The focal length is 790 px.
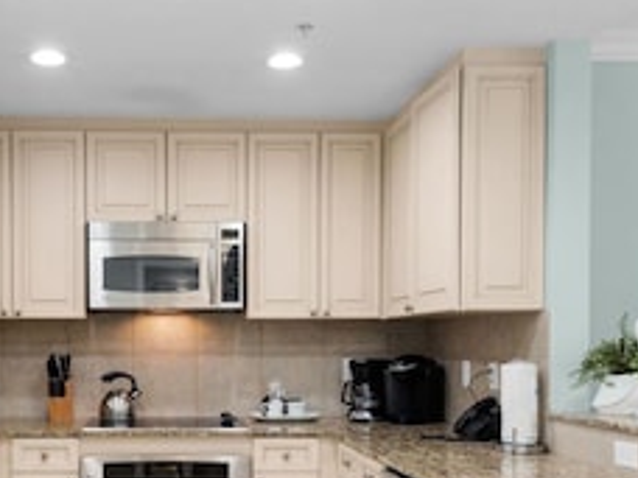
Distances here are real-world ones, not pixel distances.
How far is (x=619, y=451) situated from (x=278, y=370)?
2.00 meters

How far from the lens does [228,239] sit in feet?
13.0

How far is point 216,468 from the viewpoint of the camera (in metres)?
3.51

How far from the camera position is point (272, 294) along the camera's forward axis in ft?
13.3

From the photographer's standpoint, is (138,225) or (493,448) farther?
(138,225)

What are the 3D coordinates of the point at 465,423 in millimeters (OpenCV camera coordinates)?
(596, 788, 3419)

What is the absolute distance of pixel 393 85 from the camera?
12.2 feet

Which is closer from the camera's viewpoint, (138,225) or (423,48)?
(423,48)

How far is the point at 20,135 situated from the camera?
3.86 m

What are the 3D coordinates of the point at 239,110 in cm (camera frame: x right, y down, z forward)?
(-41, -60, 395)

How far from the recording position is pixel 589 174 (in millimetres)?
3309

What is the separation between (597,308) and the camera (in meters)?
3.54

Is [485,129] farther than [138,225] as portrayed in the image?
No

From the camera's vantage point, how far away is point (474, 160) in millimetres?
3284

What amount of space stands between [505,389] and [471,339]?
0.80 meters

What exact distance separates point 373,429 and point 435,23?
1848 millimetres

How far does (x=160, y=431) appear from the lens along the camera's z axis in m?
3.45

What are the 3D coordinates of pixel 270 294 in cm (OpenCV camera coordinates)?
(-26, 29, 404)

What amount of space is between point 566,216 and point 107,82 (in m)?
1.93

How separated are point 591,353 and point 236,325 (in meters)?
1.85

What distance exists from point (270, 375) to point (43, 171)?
161cm
